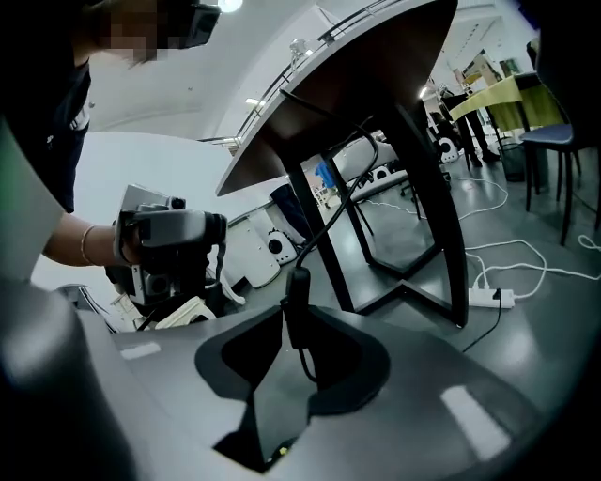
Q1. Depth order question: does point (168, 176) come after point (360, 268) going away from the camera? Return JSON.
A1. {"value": true}

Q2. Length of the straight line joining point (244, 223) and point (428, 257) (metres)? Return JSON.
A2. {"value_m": 1.46}

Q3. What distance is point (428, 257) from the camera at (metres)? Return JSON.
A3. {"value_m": 0.56}

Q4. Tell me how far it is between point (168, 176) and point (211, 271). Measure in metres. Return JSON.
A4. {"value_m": 1.40}

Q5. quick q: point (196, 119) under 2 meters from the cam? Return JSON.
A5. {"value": false}

